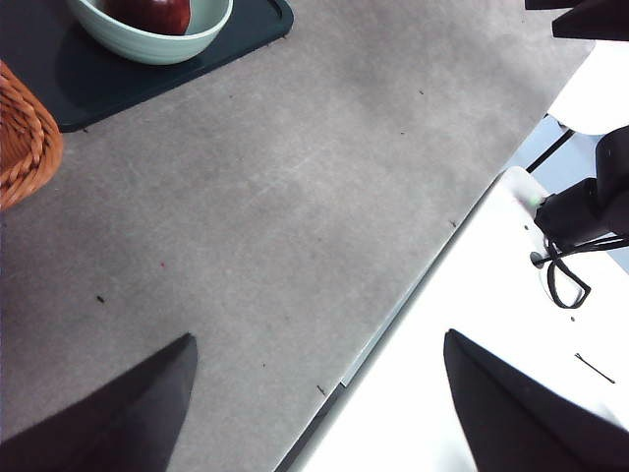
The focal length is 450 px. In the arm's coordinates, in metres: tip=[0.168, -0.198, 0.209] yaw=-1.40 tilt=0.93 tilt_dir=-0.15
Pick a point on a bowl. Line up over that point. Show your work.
Bowl: pixel (147, 43)
Going straight down, the gripper lands at: (203, 422)
Gap right in the picture: about -0.080 m
Gap up in the picture: about 0.238 m
Picture right, in the arm's axes = (cos(yaw), sin(yaw)) = (cos(-1.40), sin(-1.40)) = (0.170, -0.985)
Picture up, in the arm's axes = (-sin(yaw), cos(yaw)) = (0.985, 0.170)
Move = gap right * picture right + gap up * picture up = -0.080 * (0.170, -0.985) + 0.238 * (0.985, 0.170) = (0.221, 0.119) m
Target = tip + move = (0.168, -0.198) + (0.221, 0.119) = (0.389, -0.079) m
Length of the move = sqrt(0.221^2 + 0.119^2) = 0.251 m
Already lined up (within 0.02 m)? 0.251 >= 0.02, so no
